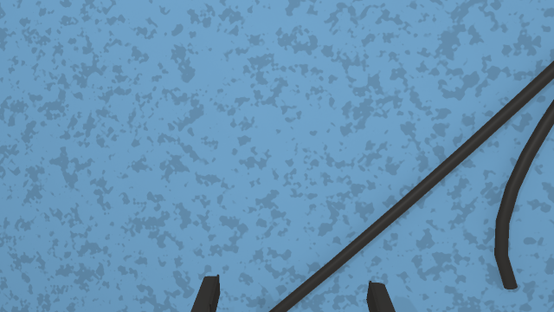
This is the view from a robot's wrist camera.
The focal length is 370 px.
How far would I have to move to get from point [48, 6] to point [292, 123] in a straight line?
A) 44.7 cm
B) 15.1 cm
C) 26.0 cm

B) 15.1 cm

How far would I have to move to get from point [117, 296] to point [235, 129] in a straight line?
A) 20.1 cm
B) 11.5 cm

B) 11.5 cm

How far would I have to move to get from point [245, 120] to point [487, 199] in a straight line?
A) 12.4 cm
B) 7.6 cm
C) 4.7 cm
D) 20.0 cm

A) 12.4 cm

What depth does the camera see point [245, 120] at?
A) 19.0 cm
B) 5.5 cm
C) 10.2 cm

A) 19.0 cm

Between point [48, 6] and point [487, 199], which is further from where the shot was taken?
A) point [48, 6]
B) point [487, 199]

A) point [48, 6]

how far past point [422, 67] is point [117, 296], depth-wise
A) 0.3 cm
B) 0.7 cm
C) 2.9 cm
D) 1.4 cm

C) 2.9 cm

